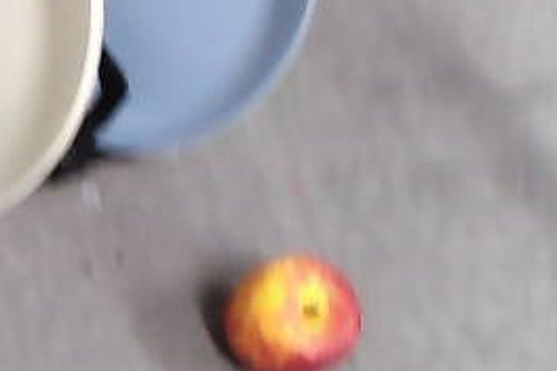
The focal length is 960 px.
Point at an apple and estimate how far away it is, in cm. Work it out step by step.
Location: (290, 319)
Edges: (224, 317), (359, 317)
Size in the image = 359 - 224 = 135 px
Actual size ≈ 7.5 cm
Distance = focal length * actual size / size in the image = 960 * 7.5 / 135 = 53.3 cm
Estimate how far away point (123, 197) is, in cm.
59.2
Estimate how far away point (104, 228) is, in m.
0.57
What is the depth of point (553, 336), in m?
0.69
